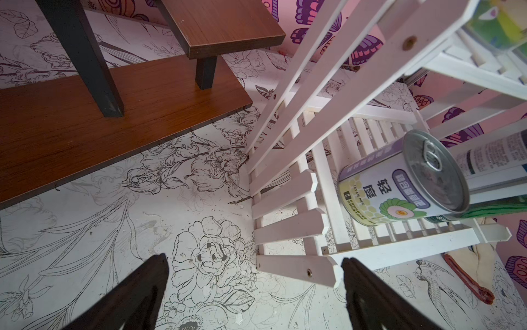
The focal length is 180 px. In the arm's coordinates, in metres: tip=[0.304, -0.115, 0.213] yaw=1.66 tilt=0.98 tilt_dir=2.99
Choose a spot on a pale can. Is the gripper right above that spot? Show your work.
Pale can: pixel (399, 182)
Going straight down, the gripper lands at: (210, 264)
Gap right in the image ≈ 0.135 m
Gap up in the image ≈ 0.059 m
Image right, in the arm's axes = (cos(yaw), sin(yaw)) = (cos(1.66), sin(1.66)) = (-0.089, 0.996)
Image up, in the arm's axes = (-sin(yaw), cos(yaw)) = (-0.996, -0.089)
Move = gap right * image right + gap up * image up = 0.135 * (-0.089, 0.996) + 0.059 * (-0.996, -0.089) = (-0.071, 0.129) m
Target = tip + move = (0.304, -0.115) + (-0.071, 0.129) = (0.233, 0.014) m
Length of the move = sqrt((-0.071)^2 + 0.129^2) = 0.147 m
Lined up (within 0.02 m)? 0.147 >= 0.02, so no
